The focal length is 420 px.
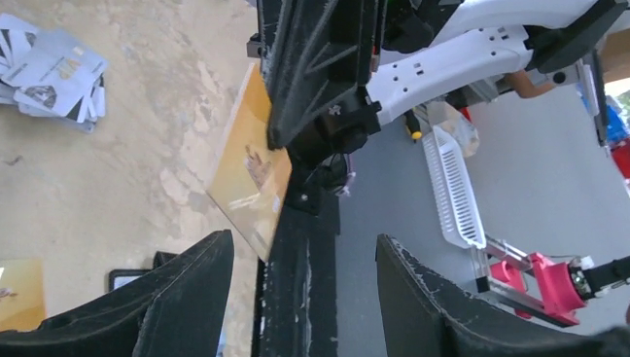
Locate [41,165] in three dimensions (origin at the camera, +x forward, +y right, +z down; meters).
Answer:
(0.369, -0.240, -0.011)

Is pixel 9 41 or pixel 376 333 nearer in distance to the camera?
pixel 9 41

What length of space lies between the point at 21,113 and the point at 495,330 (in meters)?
0.433

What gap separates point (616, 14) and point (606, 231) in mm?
2281

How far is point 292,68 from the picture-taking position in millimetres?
179

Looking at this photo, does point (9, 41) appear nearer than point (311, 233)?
Yes

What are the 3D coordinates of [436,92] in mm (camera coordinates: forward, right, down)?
(513, 150, -106)

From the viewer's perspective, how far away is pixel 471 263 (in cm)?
85.0

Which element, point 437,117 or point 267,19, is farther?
point 437,117

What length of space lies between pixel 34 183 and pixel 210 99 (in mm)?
239

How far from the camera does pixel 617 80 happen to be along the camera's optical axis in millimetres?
2619

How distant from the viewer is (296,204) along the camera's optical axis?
557mm

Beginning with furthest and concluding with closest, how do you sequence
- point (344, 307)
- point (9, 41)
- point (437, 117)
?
point (437, 117) → point (344, 307) → point (9, 41)

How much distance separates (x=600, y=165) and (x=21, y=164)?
9.021ft

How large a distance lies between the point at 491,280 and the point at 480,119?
2377 millimetres

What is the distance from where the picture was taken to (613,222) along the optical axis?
87.16 inches

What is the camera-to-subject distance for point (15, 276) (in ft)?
1.053

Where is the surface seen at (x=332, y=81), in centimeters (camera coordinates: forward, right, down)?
(22.6, 1.0, -5.3)

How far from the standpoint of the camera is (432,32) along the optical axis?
33.1 centimetres

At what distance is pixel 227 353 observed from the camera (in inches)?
16.30

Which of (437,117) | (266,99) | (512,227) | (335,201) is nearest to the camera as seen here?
(266,99)

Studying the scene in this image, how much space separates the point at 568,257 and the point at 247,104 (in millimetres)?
1115

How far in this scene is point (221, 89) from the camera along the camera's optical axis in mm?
568
